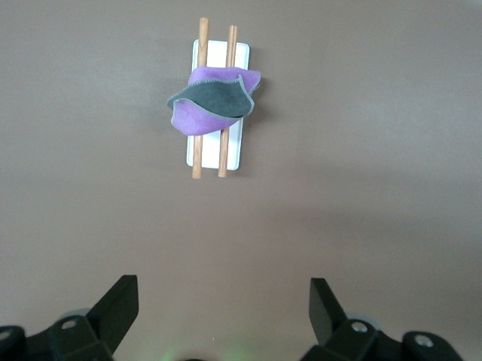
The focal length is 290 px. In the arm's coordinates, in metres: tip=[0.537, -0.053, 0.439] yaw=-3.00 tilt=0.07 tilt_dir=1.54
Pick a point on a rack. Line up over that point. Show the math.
Rack: pixel (234, 155)
Going straight down, the gripper lands at: (241, 180)
Error right in the image ≈ -0.012 m
Error up in the image ≈ 0.052 m
Image right, in the arm's axes = (cos(yaw), sin(yaw)) = (cos(-3.00), sin(-3.00)) = (-0.990, -0.141)
Image up, in the arm's axes = (-sin(yaw), cos(yaw)) = (0.141, -0.990)
Move = error right × image right + error up × image up = -0.012 × (-0.990, -0.141) + 0.052 × (0.141, -0.990) = (0.019, -0.050) m
Goal = tip + move = (0.537, -0.053) + (0.019, -0.050) = (0.556, -0.103) m
Distance to move = √(0.019² + (-0.050)²) = 0.053 m
Lined up before moving (within 0.02 m)? 0.053 ≥ 0.02, so no
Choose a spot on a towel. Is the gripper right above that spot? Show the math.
Towel: pixel (215, 105)
Going straight down, the gripper lands at: (241, 180)
Error right in the image ≈ -0.033 m
Error up in the image ≈ 0.134 m
Image right, in the arm's axes = (cos(yaw), sin(yaw)) = (cos(-3.00), sin(-3.00)) = (-0.990, -0.141)
Image up, in the arm's axes = (-sin(yaw), cos(yaw)) = (0.141, -0.990)
Move = error right × image right + error up × image up = -0.033 × (-0.990, -0.141) + 0.134 × (0.141, -0.990) = (0.052, -0.128) m
Goal = tip + move = (0.537, -0.053) + (0.052, -0.128) = (0.589, -0.181) m
Distance to move = √(0.052² + (-0.128)²) = 0.138 m
Lined up (within 0.02 m)? 0.138 ≥ 0.02, so no
